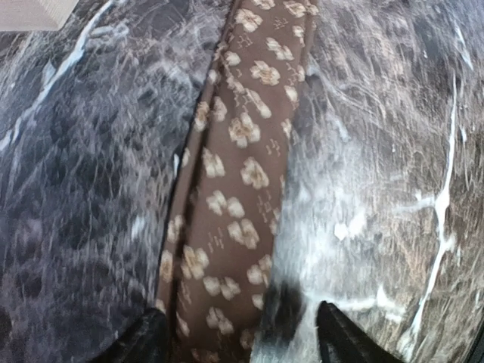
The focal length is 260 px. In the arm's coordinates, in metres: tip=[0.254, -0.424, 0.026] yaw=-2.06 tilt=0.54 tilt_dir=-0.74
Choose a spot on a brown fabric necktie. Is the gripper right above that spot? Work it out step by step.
Brown fabric necktie: pixel (225, 204)
Spot straight below the gripper: (241, 320)
Offset right in the picture ≈ -0.006 m
Offset up in the picture ≈ 0.045 m
Picture right, in the arm's axes = (cos(yaw), sin(yaw)) = (cos(-2.06), sin(-2.06)) = (-0.470, -0.883)
Picture up, in the arm's axes = (-sin(yaw), cos(yaw)) = (0.883, -0.470)
Move = offset right × picture right + offset up × picture up = -0.006 × (-0.470, -0.883) + 0.045 × (0.883, -0.470) = (0.043, -0.016) m
New position = tip + move = (0.254, -0.424) + (0.043, -0.016) = (0.297, -0.440) m
Distance to move = √(0.043² + (-0.016)²) = 0.046 m
Lined up (within 0.02 m)? 0.046 ≥ 0.02, so no
